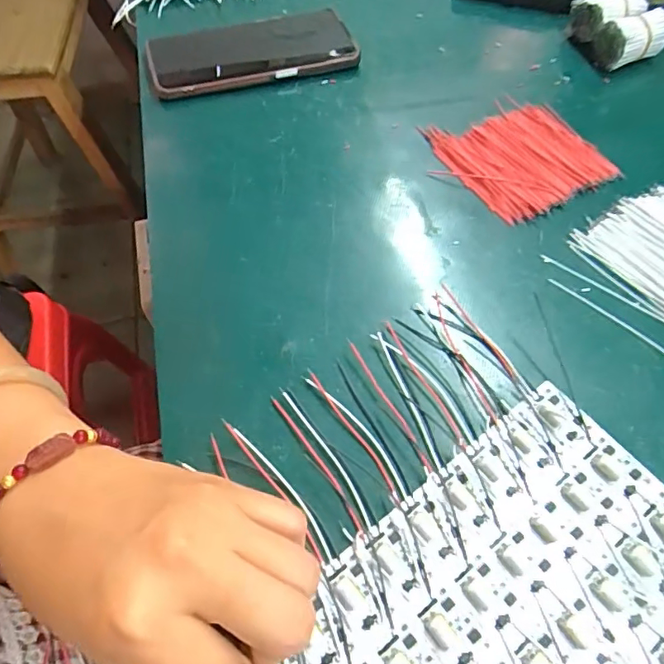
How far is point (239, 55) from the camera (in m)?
0.417
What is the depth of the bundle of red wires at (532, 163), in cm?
37.2
